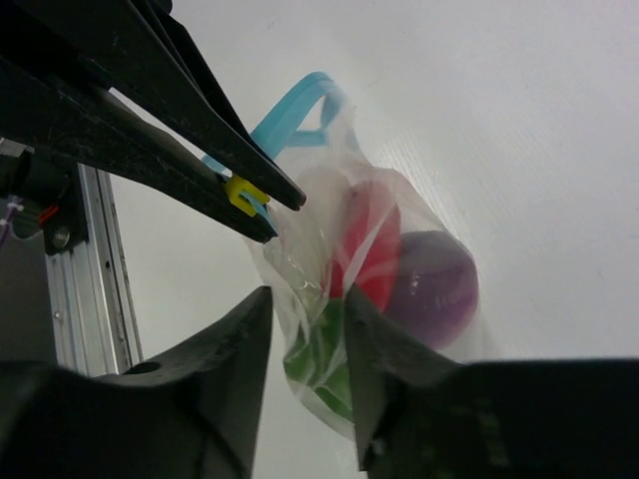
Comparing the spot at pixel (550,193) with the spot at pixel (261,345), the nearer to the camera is the spot at pixel (261,345).
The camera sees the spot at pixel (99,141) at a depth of 9.2 centimeters.
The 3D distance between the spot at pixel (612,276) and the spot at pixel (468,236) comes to 11.2 centimeters.
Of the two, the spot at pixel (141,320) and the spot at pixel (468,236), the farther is the spot at pixel (141,320).
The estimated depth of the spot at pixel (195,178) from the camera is 10.6 centimeters.
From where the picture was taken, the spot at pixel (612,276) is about 30.7 centimeters away.
